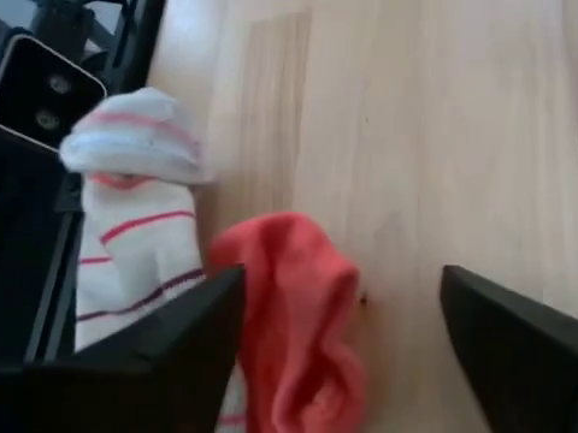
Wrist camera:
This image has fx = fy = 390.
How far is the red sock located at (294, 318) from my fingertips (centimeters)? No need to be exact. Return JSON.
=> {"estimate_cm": 2}
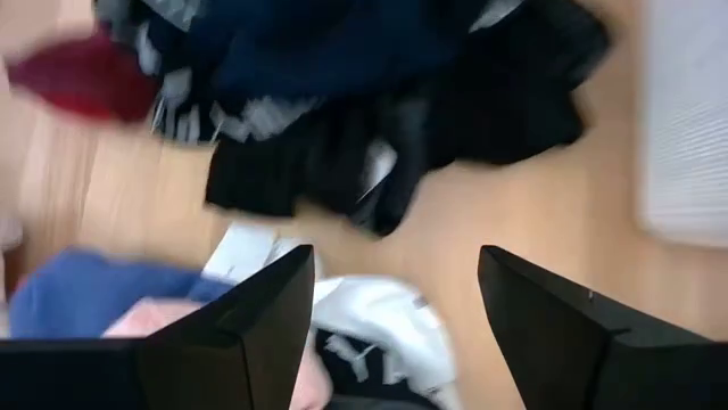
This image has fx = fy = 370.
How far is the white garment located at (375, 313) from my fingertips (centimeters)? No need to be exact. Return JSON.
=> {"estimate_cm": 16}
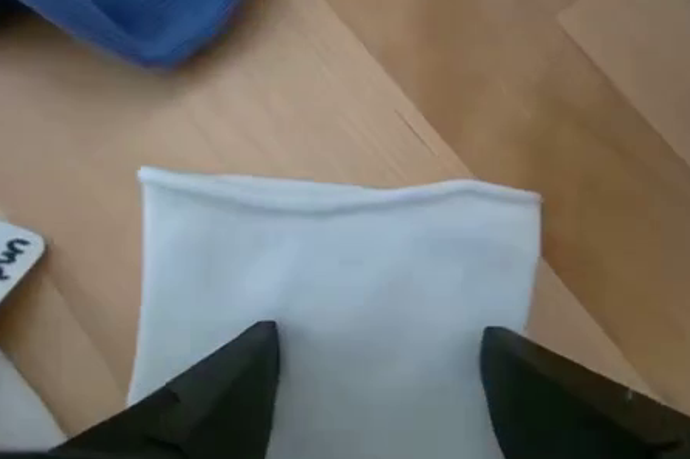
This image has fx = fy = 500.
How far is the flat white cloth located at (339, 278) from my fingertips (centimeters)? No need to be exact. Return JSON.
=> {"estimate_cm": 2}
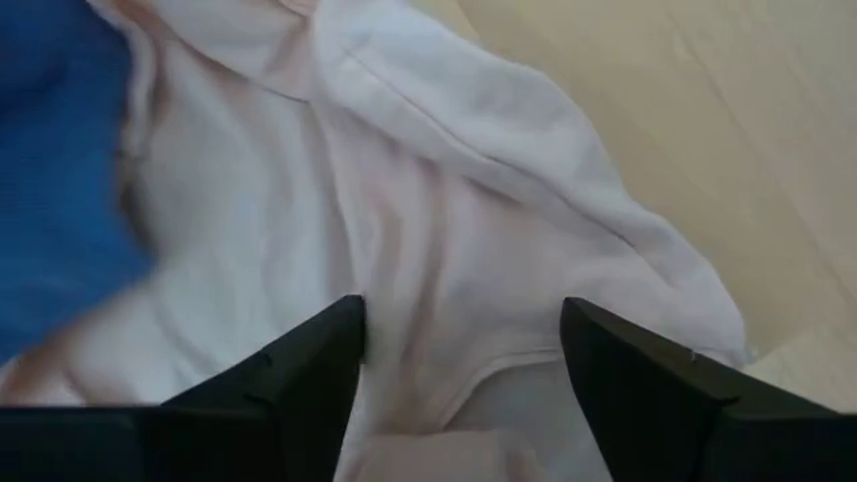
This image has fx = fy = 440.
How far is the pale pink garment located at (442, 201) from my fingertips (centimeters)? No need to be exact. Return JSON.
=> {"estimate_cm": 3}
